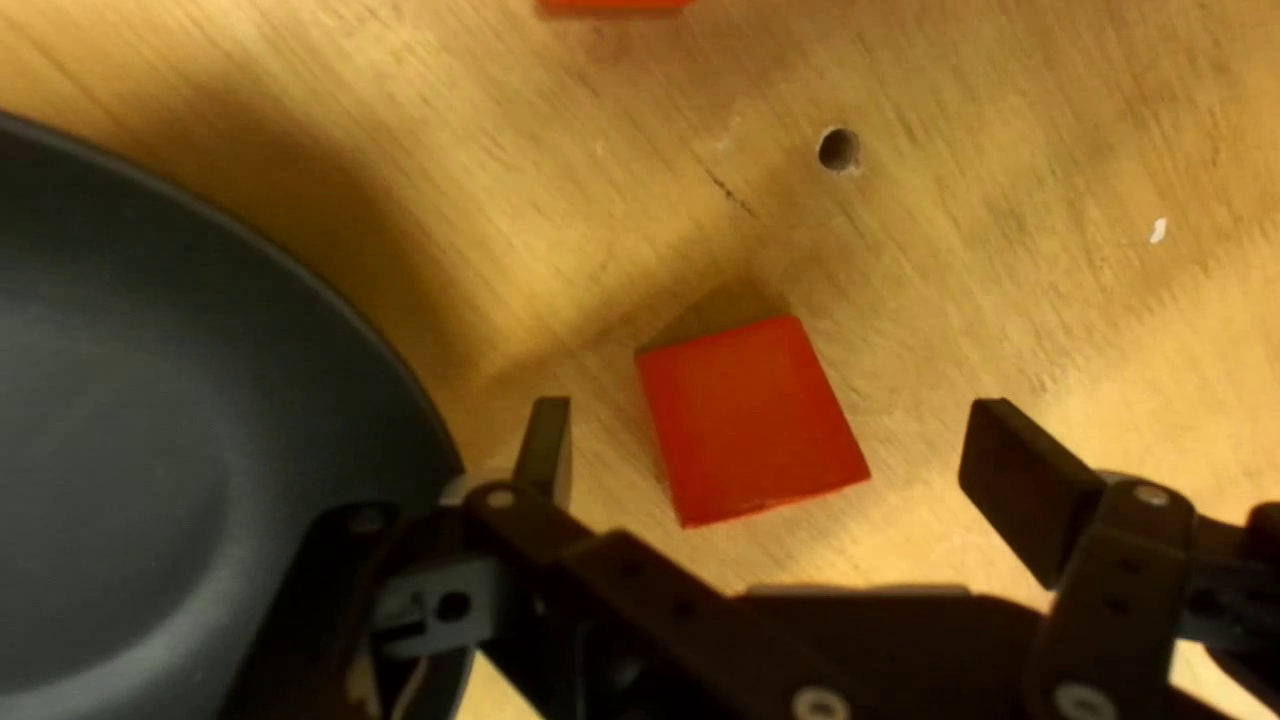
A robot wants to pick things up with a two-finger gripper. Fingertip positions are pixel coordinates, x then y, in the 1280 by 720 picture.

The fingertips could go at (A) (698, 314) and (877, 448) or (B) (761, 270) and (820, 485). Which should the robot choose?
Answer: B

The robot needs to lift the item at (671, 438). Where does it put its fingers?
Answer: [[572, 460], [896, 366]]

